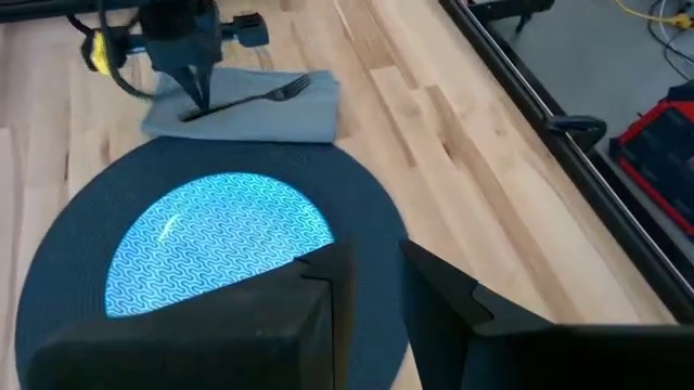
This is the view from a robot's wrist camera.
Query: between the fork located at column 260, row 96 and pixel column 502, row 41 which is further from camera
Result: Pixel column 502, row 41
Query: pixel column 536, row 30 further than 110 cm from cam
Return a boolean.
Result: True
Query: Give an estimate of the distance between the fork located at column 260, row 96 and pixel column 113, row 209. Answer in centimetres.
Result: 22.0 cm
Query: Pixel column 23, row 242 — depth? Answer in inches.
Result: 14.1 in
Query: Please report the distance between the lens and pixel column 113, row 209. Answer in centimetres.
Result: 37.6 cm
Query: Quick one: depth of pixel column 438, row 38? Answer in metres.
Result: 0.571 m
